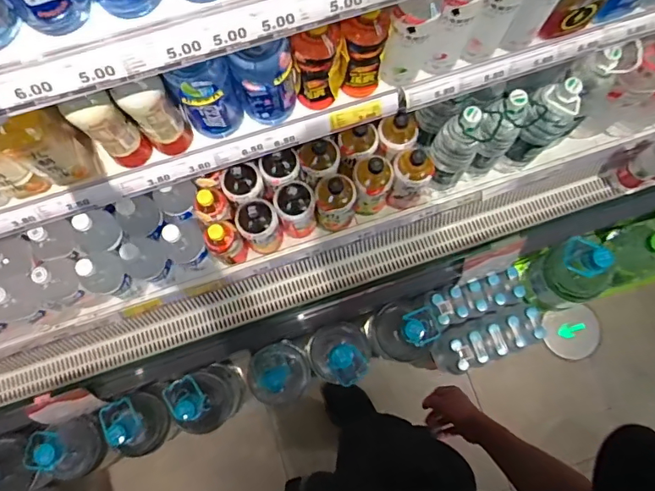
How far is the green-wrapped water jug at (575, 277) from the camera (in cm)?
127.0
